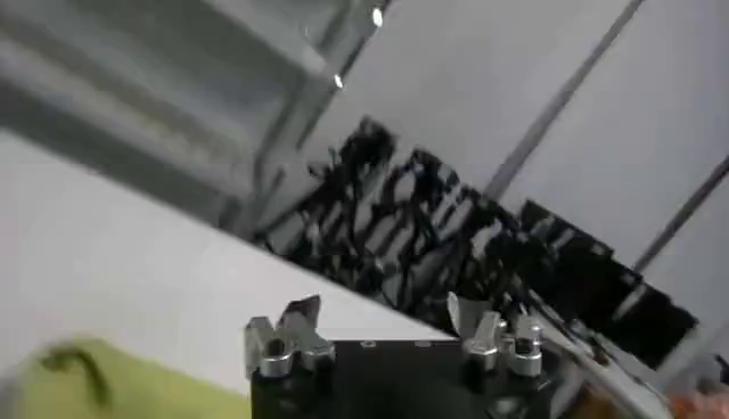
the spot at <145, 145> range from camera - 0.850 m
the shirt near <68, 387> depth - 0.226 m
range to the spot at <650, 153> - 2.133 m
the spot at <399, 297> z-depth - 1.445 m
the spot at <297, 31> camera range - 1.255 m
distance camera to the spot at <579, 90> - 1.851 m
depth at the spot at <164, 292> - 0.350 m
